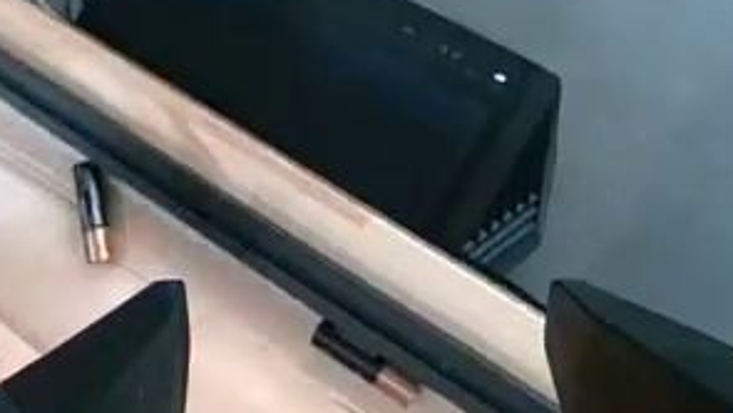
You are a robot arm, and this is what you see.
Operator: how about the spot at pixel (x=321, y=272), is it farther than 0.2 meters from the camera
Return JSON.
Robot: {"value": true}
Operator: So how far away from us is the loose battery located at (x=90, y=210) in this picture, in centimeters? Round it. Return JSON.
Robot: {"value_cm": 37}
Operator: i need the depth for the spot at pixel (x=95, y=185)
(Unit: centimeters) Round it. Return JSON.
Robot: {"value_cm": 37}
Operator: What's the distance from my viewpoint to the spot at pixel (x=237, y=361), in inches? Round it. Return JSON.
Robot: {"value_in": 14}
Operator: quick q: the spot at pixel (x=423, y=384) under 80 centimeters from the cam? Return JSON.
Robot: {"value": true}
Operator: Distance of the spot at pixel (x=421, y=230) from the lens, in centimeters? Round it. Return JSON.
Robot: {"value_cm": 70}
